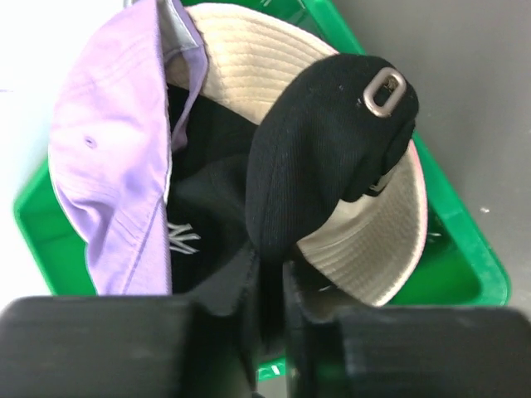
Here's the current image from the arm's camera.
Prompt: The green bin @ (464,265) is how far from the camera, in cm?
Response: Around 16.2 centimetres.

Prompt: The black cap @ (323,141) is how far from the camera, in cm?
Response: Around 11.3 centimetres.

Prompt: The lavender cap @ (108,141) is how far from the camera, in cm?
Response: Around 19.5 centimetres.

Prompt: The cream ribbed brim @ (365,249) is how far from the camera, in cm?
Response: Around 18.9 centimetres.

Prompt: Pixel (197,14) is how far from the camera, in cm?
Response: Around 16.5 centimetres.

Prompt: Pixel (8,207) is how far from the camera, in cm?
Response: Around 34.1 centimetres.

